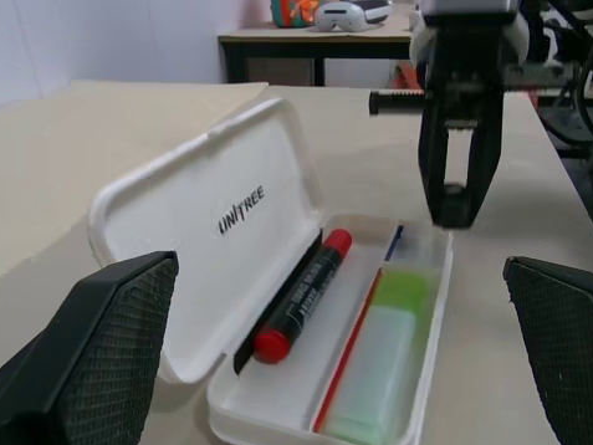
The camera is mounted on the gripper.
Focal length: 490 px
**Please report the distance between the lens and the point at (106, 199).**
About 177 millimeters.

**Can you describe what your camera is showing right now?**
An open white case holding a marker and other stationery sits on a pale tabletop, with a black robot gripper above it and dark gripper fingers at the edges of the view.

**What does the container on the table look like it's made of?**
It looks like it's made of plastic.

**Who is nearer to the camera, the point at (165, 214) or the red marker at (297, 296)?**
I'd say the point at (165, 214).

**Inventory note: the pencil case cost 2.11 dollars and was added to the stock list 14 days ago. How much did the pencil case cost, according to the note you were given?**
2.11 dollars

